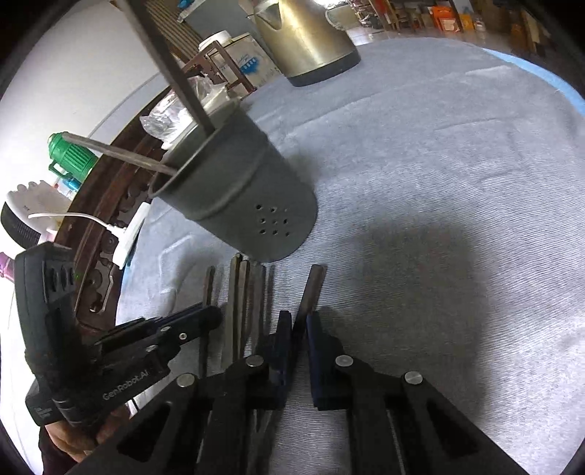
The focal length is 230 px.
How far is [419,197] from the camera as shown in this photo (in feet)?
0.421

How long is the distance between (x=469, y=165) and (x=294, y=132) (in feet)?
0.664

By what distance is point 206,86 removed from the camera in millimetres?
309

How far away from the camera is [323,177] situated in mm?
182

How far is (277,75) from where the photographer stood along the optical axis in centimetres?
174.9

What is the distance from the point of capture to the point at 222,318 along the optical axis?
0.560 ft

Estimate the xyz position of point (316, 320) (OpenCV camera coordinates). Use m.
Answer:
(0.011, 0.033, 0.116)

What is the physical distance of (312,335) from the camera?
10.1cm

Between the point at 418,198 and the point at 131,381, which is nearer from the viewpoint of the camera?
the point at 131,381

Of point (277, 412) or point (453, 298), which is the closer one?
point (453, 298)

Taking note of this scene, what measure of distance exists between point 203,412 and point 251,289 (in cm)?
10.0

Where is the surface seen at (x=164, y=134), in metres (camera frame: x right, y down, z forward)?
(-0.250, -0.235, 0.327)

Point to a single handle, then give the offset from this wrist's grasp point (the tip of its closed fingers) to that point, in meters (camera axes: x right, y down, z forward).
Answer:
(311, 288), offset (0.008, -0.018, 0.009)

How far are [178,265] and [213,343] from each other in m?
0.131

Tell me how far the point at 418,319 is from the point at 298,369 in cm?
7.3

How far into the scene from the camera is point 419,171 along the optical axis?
0.136 meters

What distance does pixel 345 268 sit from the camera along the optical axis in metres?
0.136
